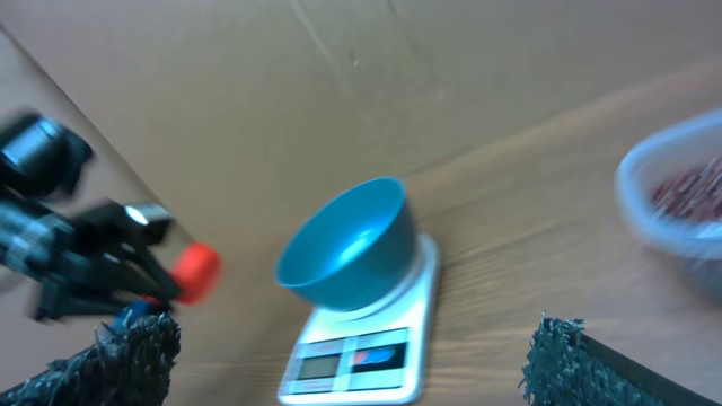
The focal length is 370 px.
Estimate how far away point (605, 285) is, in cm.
28.1
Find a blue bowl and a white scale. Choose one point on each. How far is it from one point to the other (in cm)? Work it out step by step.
Blue bowl: pixel (359, 271), depth ≈ 33.0 cm
White scale: pixel (359, 350), depth ≈ 35.0 cm
Offset in the image plane ≈ 8.0 cm
Depth offset = 35.0 − 33.0 = 2.0 cm
Total distance = √(offset in the image plane² + depth offset²) = √(8.0² + 2.0²) = 8.2 cm
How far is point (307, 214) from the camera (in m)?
0.828
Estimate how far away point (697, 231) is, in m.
0.194
